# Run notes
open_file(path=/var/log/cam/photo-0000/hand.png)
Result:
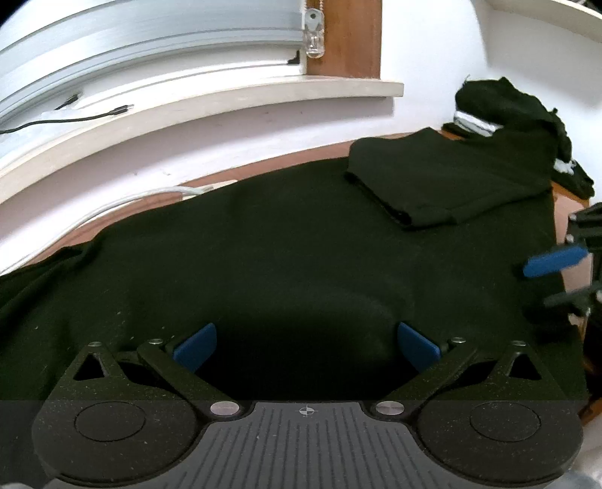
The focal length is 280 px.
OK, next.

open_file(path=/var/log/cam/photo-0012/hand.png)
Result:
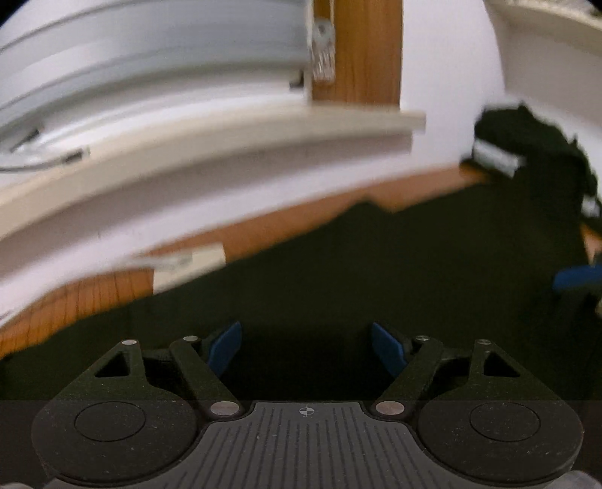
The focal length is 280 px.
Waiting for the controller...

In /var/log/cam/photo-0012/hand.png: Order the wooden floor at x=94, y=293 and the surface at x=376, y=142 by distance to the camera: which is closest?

the wooden floor at x=94, y=293

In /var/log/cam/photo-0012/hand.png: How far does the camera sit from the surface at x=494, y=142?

50.8 cm

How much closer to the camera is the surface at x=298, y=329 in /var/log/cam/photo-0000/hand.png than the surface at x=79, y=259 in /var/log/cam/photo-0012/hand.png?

7.0 cm

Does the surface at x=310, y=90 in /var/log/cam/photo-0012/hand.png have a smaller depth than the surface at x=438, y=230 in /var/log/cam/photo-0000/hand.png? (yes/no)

no

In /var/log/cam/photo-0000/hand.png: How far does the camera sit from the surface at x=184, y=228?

20.6 cm

